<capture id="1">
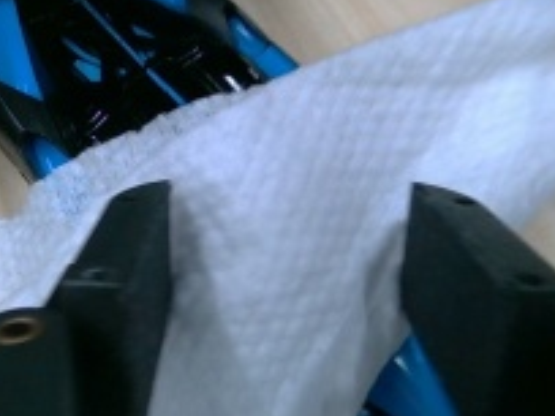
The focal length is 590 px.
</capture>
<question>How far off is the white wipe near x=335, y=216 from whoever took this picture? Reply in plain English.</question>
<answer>Its depth is about 3.7 inches.</answer>
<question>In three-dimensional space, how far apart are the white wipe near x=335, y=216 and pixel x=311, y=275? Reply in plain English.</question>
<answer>About 0.4 inches.</answer>
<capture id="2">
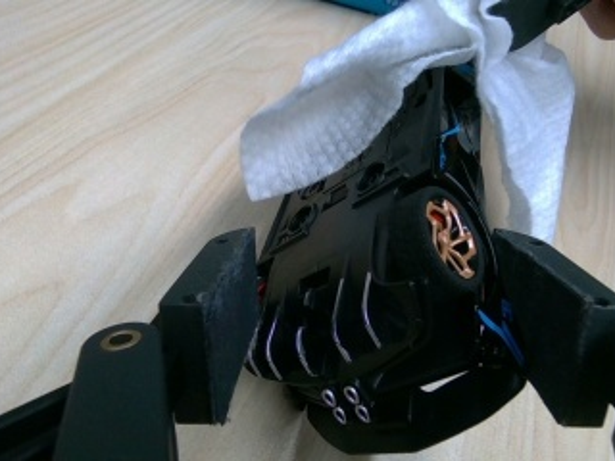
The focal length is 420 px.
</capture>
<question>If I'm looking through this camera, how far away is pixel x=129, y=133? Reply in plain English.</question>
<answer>Its depth is about 6.5 inches.</answer>
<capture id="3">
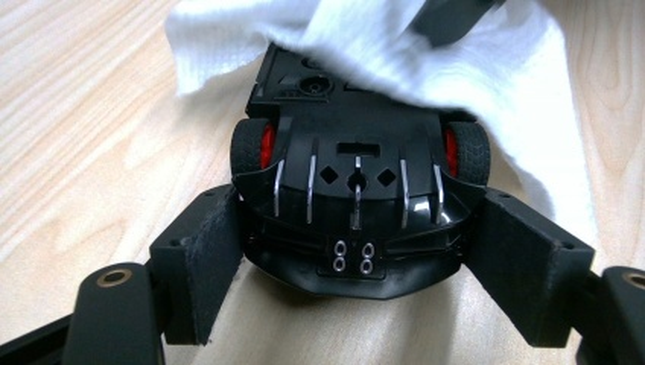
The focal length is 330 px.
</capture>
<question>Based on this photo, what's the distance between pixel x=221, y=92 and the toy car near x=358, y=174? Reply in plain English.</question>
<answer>It's about 3.9 inches.</answer>
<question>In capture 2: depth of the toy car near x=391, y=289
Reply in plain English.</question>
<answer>The toy car near x=391, y=289 sits about 2.9 inches away.</answer>
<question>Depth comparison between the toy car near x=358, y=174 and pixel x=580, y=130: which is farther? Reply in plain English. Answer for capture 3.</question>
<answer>Pixel x=580, y=130, it's more distant.</answer>
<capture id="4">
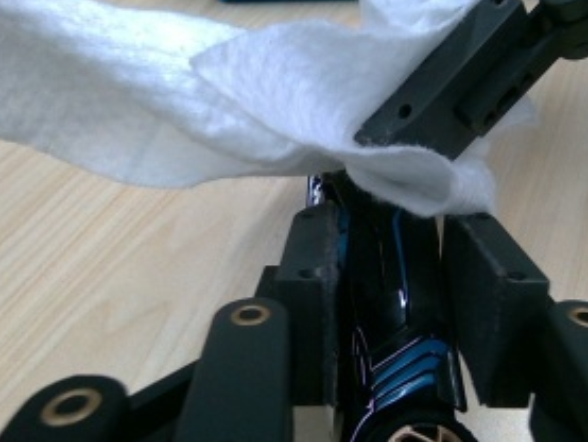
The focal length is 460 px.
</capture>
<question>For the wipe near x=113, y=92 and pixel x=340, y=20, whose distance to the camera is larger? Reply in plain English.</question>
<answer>I think pixel x=340, y=20.</answer>
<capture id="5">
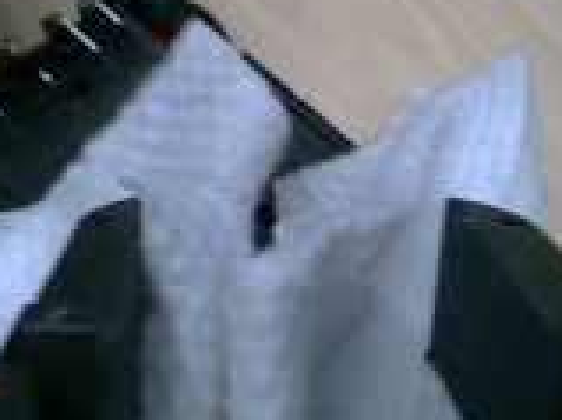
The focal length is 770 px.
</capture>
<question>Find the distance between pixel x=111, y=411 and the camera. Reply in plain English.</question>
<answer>It's roughly 2.8 inches from the lens.</answer>
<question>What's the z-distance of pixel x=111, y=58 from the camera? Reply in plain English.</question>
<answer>Depth: 6.1 inches.</answer>
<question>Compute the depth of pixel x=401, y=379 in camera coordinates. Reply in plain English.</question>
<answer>Pixel x=401, y=379 sits about 4.0 inches away.</answer>
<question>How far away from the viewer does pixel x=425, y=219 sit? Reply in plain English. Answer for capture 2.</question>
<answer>Around 2.8 inches.</answer>
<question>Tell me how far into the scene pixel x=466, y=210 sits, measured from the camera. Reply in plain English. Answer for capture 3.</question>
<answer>3.1 inches or so.</answer>
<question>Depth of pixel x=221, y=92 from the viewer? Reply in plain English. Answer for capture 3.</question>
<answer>Pixel x=221, y=92 sits about 5.9 inches away.</answer>
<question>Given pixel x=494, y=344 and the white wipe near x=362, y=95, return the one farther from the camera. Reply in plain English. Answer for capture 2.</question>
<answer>The farther one is the white wipe near x=362, y=95.</answer>
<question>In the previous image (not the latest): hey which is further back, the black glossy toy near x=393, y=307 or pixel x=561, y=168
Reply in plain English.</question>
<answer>I'd go with pixel x=561, y=168.</answer>
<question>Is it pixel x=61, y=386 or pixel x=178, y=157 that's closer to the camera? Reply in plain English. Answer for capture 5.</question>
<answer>That would be pixel x=61, y=386.</answer>
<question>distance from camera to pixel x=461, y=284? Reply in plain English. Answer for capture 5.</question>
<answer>That's 3.5 inches.</answer>
